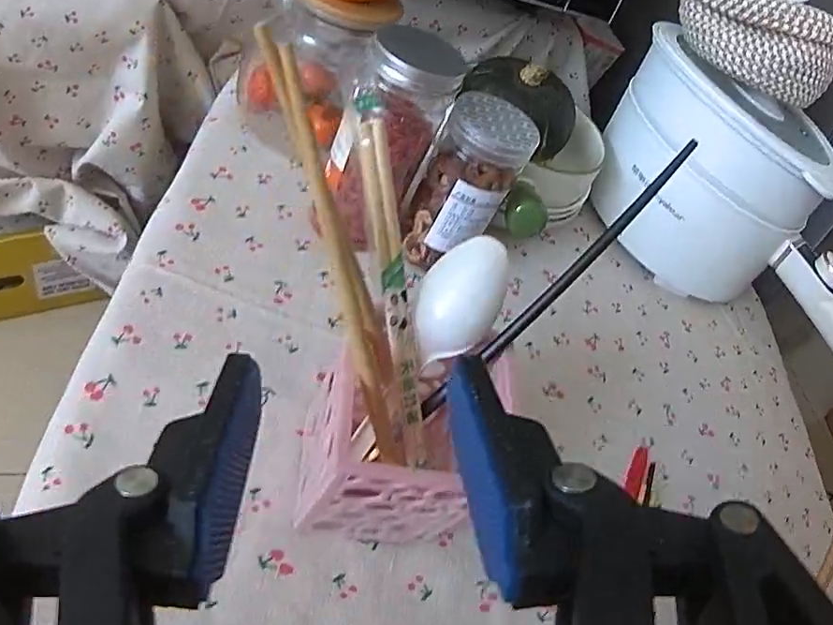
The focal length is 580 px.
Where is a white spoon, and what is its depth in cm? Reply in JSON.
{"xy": [460, 293], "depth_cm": 22.5}
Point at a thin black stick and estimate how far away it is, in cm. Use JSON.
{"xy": [592, 252], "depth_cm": 23.2}
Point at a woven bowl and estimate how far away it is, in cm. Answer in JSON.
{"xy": [762, 32], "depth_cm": 36.4}
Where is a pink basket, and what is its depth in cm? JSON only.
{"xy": [377, 485], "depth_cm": 20.1}
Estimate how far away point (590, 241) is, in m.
0.488
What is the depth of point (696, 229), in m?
0.418
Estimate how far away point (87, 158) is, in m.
0.514
